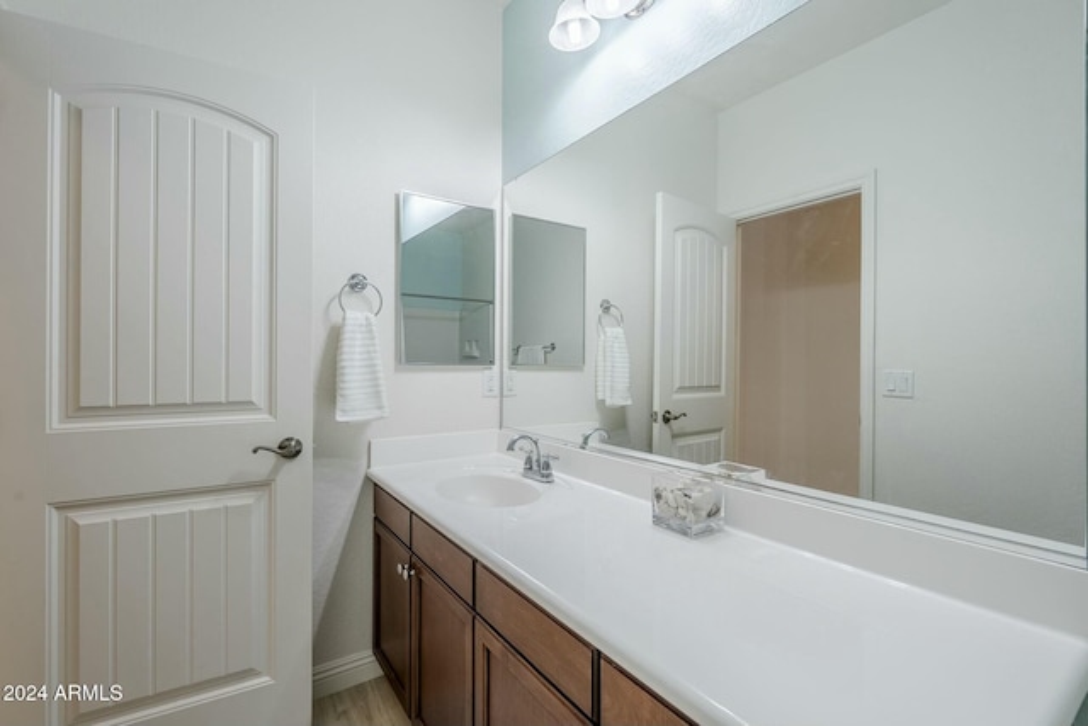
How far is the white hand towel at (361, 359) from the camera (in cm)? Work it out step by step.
Opposite edges: (361, 311), (360, 421)
True size ≈ 36.6 cm
Size in pixels = √((361 − 360)² + (421 − 311)²) = 110 px
Focal length ≈ 470 px
Depth = focal length × true size ÷ size in pixels = 470 × 36.6 ÷ 110 = 156.4 cm
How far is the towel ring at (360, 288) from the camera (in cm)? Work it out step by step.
Opposite edges: (336, 296), (383, 296)
True size ≈ 16.2 cm
Size in pixels = 383 − 336 = 47 px
Depth = focal length × true size ÷ size in pixels = 470 × 16.2 ÷ 47 = 162.0 cm
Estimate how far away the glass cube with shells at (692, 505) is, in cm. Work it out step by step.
Opposite edges: (651, 505), (723, 505)
True size ≈ 16.1 cm
Size in pixels = 723 − 651 = 72 px
Depth = focal length × true size ÷ size in pixels = 470 × 16.1 ÷ 72 = 105.1 cm
